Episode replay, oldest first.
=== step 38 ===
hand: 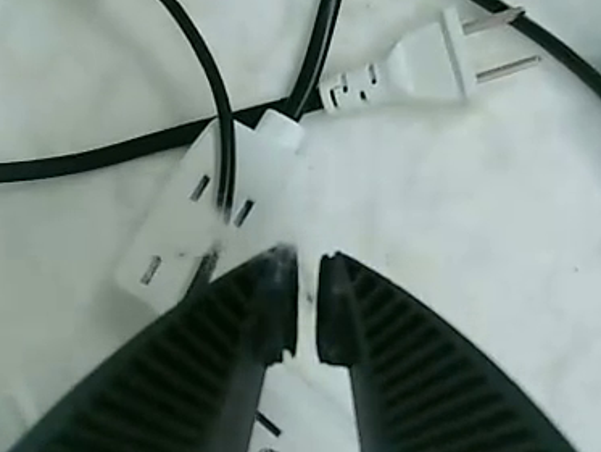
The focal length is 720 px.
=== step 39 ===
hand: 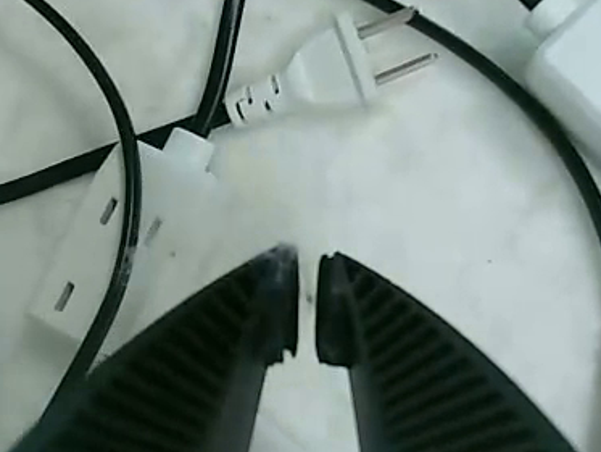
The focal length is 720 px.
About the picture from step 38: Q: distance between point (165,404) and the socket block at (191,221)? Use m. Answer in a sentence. That's roughly 0.073 m.
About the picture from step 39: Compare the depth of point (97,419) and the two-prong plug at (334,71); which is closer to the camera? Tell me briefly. Point (97,419), by the look of it.
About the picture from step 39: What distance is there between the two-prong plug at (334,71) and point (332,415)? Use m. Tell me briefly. About 0.082 m, straight-line.
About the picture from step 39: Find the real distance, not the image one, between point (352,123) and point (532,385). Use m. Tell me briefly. Estimated: 0.075 m.
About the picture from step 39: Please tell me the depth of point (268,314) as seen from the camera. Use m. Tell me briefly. 0.121 m, roughly.
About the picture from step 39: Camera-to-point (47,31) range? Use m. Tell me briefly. Depth: 0.200 m.
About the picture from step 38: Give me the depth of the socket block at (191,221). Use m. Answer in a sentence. It's roughly 0.166 m from the lens.
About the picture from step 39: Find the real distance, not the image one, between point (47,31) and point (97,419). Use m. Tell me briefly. 0.137 m
